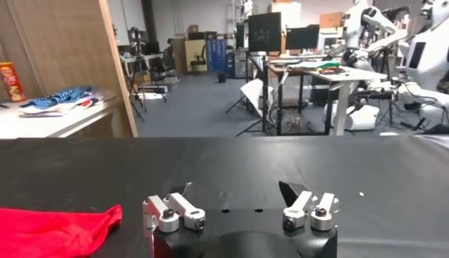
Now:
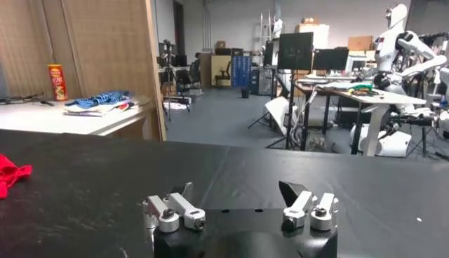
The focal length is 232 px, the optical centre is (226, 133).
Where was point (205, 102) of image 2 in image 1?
[182, 90]
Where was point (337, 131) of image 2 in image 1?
[312, 109]
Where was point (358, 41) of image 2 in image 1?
[329, 18]
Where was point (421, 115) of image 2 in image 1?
[382, 89]
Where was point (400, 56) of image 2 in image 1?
[366, 32]
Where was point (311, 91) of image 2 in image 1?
[282, 72]
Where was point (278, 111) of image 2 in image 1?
[254, 93]
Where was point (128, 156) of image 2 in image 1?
[86, 157]
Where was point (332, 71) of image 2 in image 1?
[304, 50]
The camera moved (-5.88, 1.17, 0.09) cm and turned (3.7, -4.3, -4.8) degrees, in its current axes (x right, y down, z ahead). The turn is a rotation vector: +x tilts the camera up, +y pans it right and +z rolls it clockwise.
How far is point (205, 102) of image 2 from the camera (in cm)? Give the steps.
In image 1: (182, 90)
Lens distortion: small
With the camera's turn undone = (182, 90) rotated by (-3.7, 4.3, 4.8) degrees = (203, 103)
Shift in x = 203 - 205 = -2 px, too small to triangulate
Depth by eye ≈ 537.3 cm
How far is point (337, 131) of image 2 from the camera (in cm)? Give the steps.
In image 1: (312, 109)
Lens distortion: small
With the camera's turn undone = (312, 109) rotated by (-3.7, 4.3, 4.8) degrees = (333, 132)
Shift in x = 333 - 337 = -4 px, too small to triangulate
Depth by eye ≈ 331.5 cm
